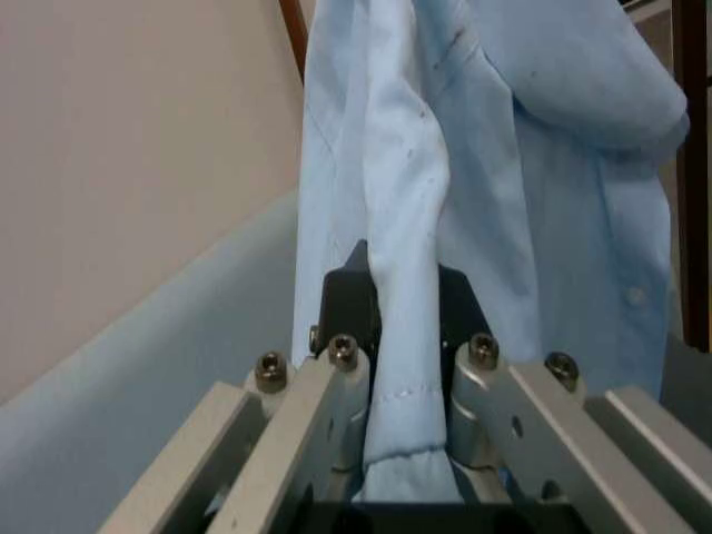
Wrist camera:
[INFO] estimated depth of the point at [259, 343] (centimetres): 63
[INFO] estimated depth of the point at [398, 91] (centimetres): 13
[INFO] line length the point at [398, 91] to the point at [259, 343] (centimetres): 55
